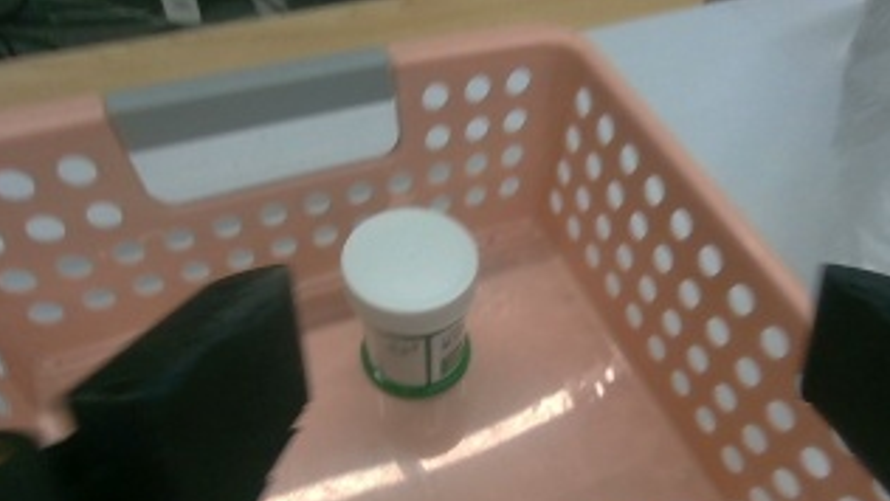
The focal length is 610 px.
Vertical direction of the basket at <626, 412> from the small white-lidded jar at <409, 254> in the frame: down
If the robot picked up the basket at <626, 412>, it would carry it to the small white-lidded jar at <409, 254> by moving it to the left in the frame.
